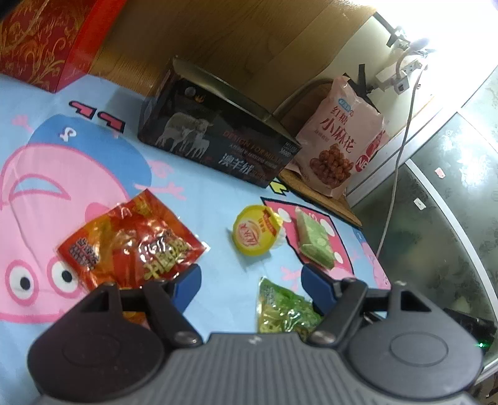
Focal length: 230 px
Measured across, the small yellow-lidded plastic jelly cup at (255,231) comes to 5.0 cm.
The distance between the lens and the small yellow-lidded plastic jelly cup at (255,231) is 21.1 cm.
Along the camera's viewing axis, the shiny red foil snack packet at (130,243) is 13.3 cm out.
